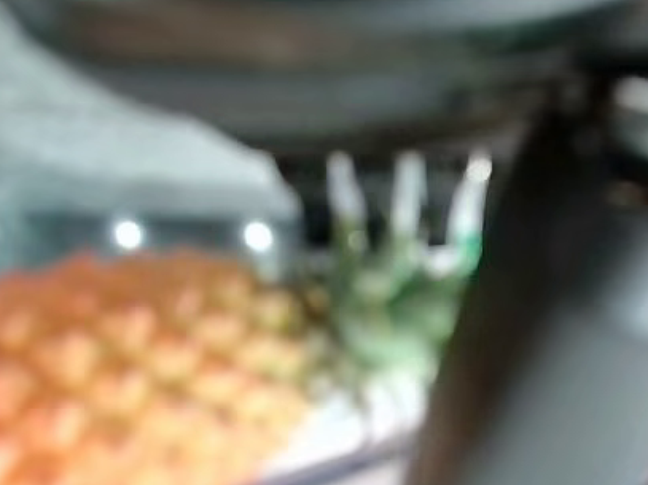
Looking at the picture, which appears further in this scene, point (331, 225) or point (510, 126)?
point (331, 225)

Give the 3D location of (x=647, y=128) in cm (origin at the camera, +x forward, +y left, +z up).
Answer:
(7.3, -5.2, 1.9)

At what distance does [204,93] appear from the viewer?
0.297 feet

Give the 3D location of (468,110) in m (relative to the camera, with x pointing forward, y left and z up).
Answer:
(0.091, -0.027, 0.025)

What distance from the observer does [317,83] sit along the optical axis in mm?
86

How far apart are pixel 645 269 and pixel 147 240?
0.865 feet

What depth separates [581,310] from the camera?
2.91 inches

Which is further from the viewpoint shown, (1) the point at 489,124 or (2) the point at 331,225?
(2) the point at 331,225

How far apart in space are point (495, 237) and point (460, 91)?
27mm

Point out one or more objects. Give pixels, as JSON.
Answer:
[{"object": "pineapple", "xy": [89, 393]}]

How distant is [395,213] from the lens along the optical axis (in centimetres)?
15.3

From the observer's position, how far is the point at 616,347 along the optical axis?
73 millimetres

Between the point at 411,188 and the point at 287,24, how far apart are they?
0.08 m

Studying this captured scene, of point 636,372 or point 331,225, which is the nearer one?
point 636,372

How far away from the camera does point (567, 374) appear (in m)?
0.08

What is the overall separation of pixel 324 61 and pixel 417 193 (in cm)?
7.6

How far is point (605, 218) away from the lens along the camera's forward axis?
7.2cm

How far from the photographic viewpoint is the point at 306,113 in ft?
0.31
